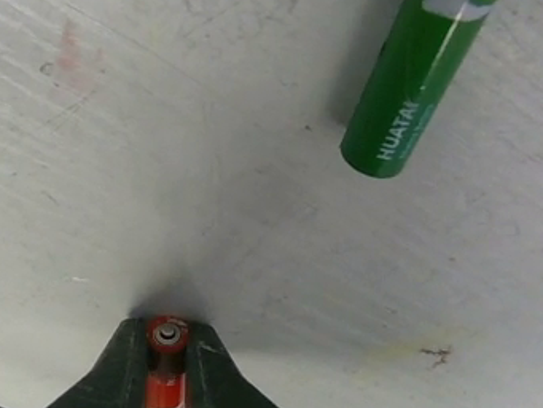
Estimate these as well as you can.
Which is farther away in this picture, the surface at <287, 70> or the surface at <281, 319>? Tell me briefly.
Probably the surface at <281, 319>.
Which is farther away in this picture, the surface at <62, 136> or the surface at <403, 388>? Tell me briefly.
Probably the surface at <403, 388>.
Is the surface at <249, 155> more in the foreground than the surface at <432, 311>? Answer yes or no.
Yes.
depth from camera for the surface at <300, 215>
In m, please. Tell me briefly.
The surface at <300, 215> sits about 0.119 metres away.
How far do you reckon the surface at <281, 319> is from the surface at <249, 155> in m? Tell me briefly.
Close to 0.047 metres.
